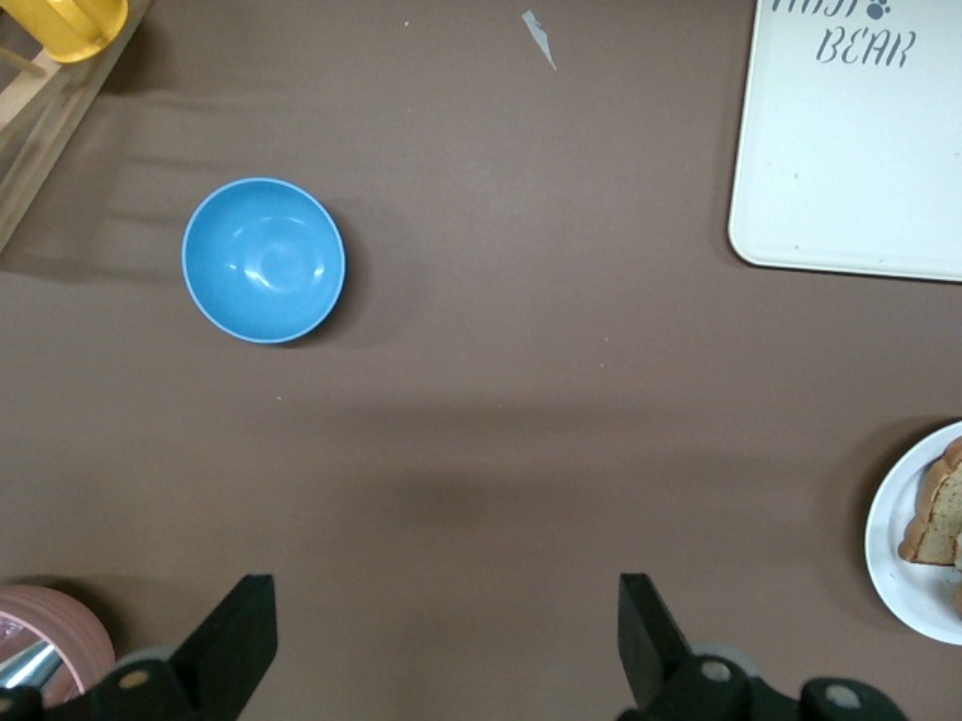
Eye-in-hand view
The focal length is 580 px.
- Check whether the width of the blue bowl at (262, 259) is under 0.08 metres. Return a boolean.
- false
